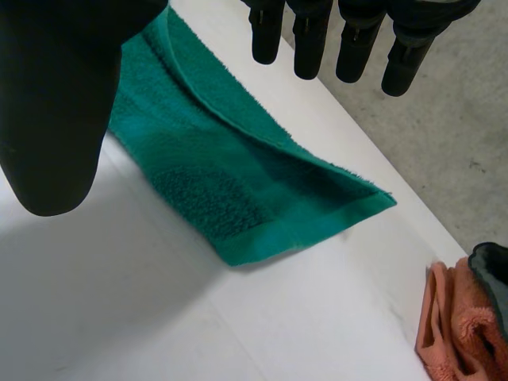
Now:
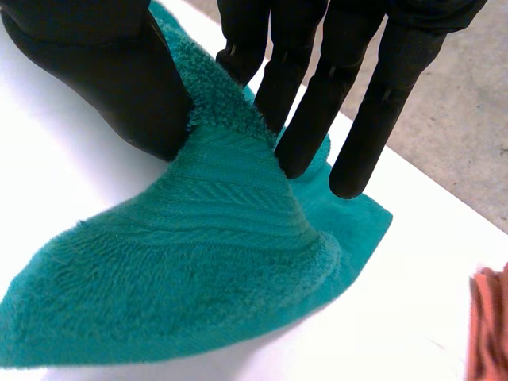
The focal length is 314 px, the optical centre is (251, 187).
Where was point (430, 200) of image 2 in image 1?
[401, 195]
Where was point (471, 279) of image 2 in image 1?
[427, 267]
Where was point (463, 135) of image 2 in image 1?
[442, 142]
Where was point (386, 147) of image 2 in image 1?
[369, 138]
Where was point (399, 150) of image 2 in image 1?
[380, 145]
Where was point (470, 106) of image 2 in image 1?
[454, 116]
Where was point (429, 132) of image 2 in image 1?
[412, 133]
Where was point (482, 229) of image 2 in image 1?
[439, 232]
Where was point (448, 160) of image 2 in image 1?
[423, 164]
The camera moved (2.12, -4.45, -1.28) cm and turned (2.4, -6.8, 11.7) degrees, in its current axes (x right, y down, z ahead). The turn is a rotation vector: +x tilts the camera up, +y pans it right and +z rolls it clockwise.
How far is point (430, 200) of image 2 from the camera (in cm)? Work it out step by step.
In image 1: (401, 195)
Lens distortion: small
Corrected for the turn = (401, 195) rotated by (-2.4, 6.8, -11.7) degrees = (449, 172)
Shift in y = 172 - 200 = -28 px
Pixels from centre = 172 - 187 = -15 px
Depth = (focal length * move down - pixels from centre * move ahead) / shift = (314 * (-4.45) - (-15) * (-1.28)) / (-28) = (-1397.3 - 19.2) / (-28) = -1416.5 / (-28) = 50.6 cm
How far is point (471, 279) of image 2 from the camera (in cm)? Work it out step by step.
In image 1: (427, 267)
Lens distortion: small
Corrected for the turn = (427, 267) rotated by (-2.4, 6.8, -11.7) degrees = (497, 243)
Shift in y = 243 - 279 = -36 px
Pixels from centre = 243 - 187 = 56 px
Depth = (focal length * move down - pixels from centre * move ahead) / shift = (314 * (-4.45) - 56 * (-1.28)) / (-36) = (-1397.3 - (-71.68)) / (-36) = -1325.62 / (-36) = 36.8 cm
